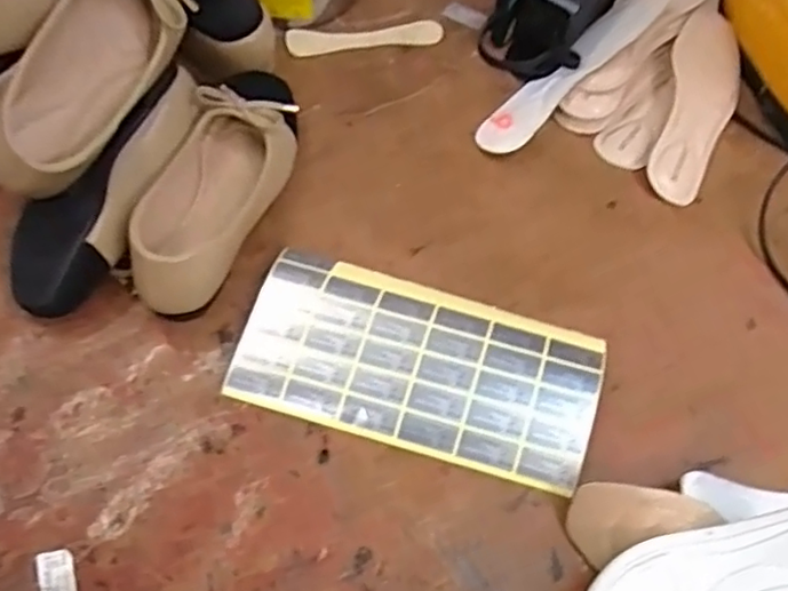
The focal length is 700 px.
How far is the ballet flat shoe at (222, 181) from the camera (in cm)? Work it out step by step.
Edges: (278, 78), (149, 309)
Real span across the view: about 20.3 cm
Apparent span = sqrt((278 - 149)^2 + (309 - 78)^2) = 265 px
Distance from the camera = focal length * real span / apparent span = 700 * 20.3 / 265 = 53.6 cm
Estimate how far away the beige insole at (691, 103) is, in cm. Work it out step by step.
Edges: (716, 3), (673, 205)
Real span across the view: about 18.3 cm
Apparent span = sqrt((716 - 673)^2 + (205 - 3)^2) = 207 px
Distance from the camera = focal length * real span / apparent span = 700 * 18.3 / 207 = 61.9 cm
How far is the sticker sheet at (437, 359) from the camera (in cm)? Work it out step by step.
Edges: (248, 318), (595, 424)
Real span across the view: about 25.7 cm
Apparent span = sqrt((595 - 248)^2 + (424 - 318)^2) = 363 px
Distance from the camera = focal length * real span / apparent span = 700 * 25.7 / 363 = 49.6 cm
